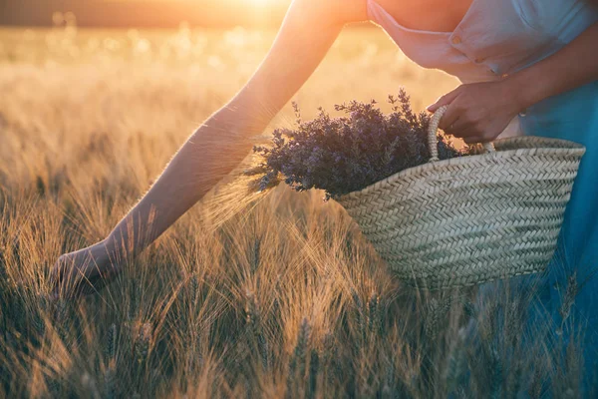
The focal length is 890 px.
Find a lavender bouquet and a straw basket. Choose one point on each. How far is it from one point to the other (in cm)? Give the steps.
Lavender bouquet: at (349, 148), depth ~ 154.7 cm
Straw basket: at (469, 211), depth ~ 149.5 cm
Difference across the image ~ 22.7 cm
Depth difference = 154.7 - 149.5 = 5.2 cm
Straight-line distance = sqrt(difference across the image**2 + depth difference**2) = sqrt(22.7**2 + 5.2**2) = 23.3 cm
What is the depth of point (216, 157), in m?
1.605
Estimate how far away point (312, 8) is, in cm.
161.4
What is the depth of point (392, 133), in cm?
156.8
